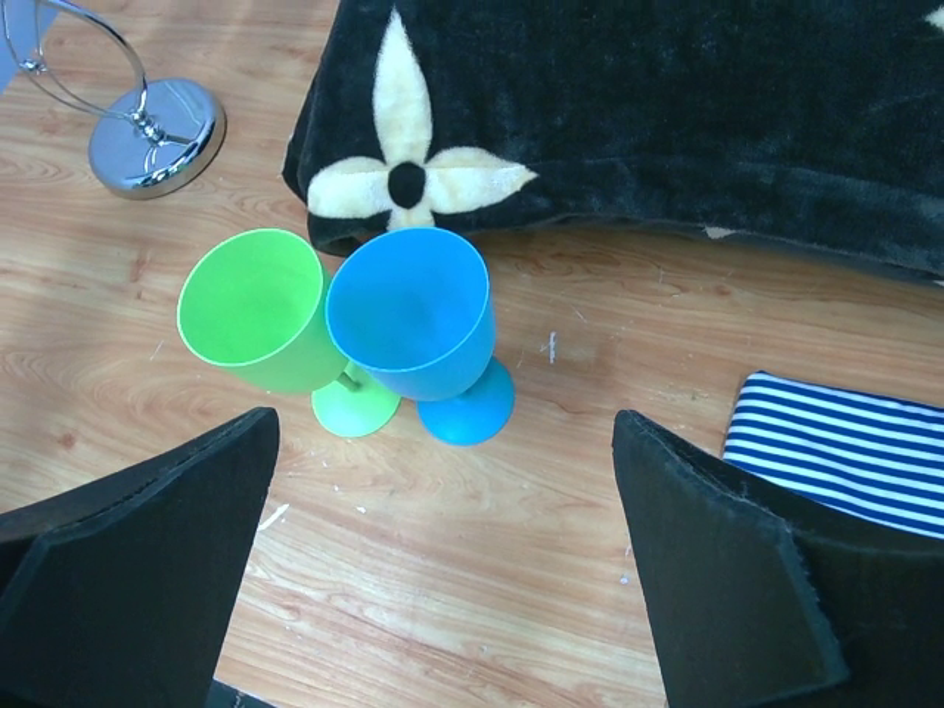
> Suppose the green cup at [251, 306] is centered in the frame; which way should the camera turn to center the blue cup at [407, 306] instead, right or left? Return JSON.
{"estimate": "right"}
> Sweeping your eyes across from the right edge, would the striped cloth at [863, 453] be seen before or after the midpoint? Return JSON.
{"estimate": "before"}
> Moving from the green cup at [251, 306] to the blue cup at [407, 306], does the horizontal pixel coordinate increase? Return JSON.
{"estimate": "yes"}
